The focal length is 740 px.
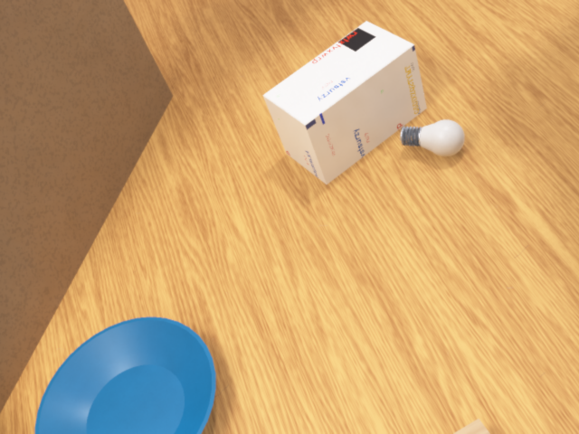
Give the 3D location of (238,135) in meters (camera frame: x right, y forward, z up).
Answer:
(-0.050, 0.717, 0.079)

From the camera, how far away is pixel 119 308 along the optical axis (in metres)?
0.61

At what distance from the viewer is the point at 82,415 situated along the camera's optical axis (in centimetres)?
54.9

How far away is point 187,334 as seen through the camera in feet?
1.80

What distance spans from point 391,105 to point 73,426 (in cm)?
36.3

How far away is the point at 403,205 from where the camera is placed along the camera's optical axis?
60.1 cm

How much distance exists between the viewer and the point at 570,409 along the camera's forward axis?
45.9cm

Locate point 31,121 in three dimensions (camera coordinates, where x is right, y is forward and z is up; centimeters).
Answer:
(-21.0, 59.6, 7.8)

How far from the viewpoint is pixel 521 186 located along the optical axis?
0.58 meters

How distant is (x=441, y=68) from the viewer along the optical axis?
69.5 centimetres

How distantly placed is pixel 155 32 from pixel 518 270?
54.5 cm

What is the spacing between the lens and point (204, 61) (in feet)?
2.67

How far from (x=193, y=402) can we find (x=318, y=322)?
0.11m

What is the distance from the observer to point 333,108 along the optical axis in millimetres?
597

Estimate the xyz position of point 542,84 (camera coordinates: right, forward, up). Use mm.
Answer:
(217, 645, 114)
